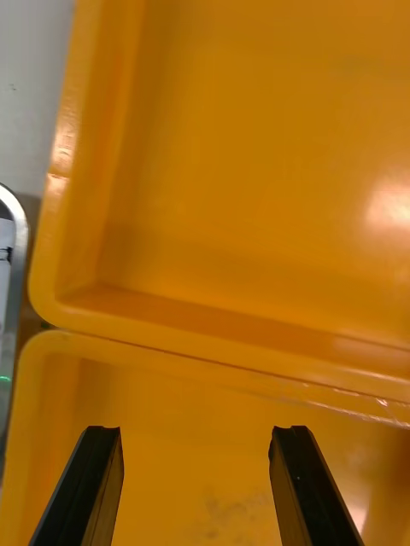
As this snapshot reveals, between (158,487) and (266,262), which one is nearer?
(266,262)

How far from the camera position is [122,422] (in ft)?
0.939

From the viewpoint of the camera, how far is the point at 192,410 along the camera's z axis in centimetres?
28.2

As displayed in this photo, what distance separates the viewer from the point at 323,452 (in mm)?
282

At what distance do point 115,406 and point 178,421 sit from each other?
54 millimetres

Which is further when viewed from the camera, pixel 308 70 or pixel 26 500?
pixel 308 70

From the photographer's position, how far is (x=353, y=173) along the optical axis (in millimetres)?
256

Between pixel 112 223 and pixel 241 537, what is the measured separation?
0.293 meters

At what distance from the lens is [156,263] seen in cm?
27.0

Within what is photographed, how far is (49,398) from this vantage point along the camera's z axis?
231mm

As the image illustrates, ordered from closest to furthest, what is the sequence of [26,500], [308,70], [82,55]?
[82,55] → [26,500] → [308,70]

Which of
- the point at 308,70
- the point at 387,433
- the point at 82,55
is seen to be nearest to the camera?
the point at 82,55

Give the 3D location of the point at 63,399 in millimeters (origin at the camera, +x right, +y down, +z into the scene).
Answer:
(-108, 103, 270)

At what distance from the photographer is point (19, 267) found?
0.804 feet

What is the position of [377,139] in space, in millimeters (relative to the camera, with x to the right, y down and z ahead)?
(136, -101, 253)

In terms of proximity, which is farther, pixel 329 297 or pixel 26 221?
pixel 329 297

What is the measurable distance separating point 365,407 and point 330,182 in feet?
0.530

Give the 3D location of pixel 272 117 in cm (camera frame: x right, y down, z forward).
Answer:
(5.7, -11.8, 25.5)

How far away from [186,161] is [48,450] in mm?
244

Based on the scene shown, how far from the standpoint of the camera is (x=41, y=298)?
210 mm

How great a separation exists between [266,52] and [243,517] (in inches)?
15.01

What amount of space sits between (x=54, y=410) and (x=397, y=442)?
277 millimetres

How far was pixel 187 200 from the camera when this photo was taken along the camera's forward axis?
0.264 meters
